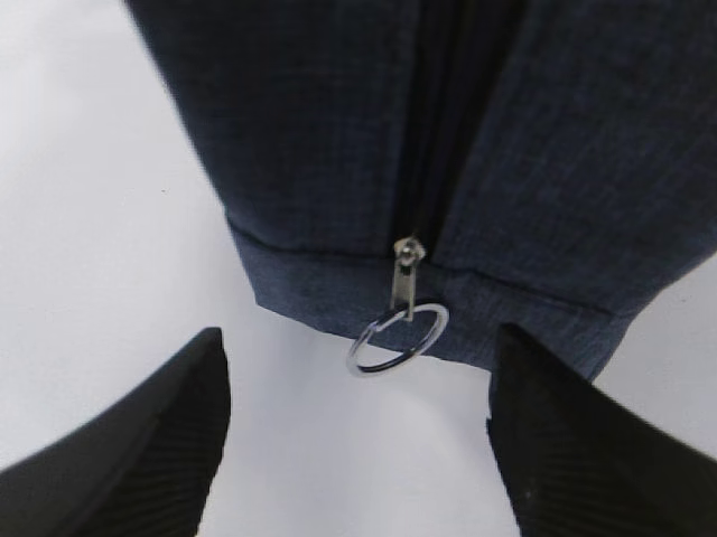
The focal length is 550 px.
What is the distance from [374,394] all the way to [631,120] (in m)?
0.16

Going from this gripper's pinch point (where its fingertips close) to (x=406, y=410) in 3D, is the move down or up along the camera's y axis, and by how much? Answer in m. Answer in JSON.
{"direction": "down", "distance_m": 0.035}

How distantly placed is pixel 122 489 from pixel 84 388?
0.18 meters

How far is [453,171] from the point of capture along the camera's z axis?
100 millimetres

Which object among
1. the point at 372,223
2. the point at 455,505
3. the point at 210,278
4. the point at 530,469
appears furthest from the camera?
the point at 210,278

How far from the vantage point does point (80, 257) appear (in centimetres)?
25.1

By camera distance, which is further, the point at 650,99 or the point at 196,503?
the point at 196,503

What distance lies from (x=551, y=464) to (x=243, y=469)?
5.87 inches

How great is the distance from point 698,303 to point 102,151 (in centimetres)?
27.2

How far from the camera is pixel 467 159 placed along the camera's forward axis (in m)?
0.09

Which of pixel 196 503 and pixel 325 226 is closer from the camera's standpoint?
pixel 196 503

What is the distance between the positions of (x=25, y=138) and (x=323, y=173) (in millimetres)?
245

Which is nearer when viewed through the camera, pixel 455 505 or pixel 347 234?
pixel 347 234

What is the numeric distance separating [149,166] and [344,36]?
0.21 metres

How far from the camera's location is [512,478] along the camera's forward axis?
104 millimetres

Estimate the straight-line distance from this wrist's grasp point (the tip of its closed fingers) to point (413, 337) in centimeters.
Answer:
5.2

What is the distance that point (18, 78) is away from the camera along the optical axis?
302mm

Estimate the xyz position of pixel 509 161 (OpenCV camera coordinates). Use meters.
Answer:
(0.024, -0.014, 0.091)

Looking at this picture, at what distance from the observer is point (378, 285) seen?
14.4 centimetres

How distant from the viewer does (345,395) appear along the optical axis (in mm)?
212

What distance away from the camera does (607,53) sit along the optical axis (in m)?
0.07

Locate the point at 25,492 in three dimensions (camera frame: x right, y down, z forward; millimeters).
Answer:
(-38, 28, 63)

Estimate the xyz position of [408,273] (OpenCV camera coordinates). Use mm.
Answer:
(11, 6, 132)

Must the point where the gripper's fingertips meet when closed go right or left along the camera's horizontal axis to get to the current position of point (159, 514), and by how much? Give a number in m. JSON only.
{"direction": "left", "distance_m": 0.028}

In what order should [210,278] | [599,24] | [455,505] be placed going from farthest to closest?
[210,278] > [455,505] > [599,24]

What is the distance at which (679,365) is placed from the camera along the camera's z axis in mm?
201

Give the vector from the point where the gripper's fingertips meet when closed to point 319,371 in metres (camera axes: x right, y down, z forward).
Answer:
(-0.015, 0.024, 0.096)
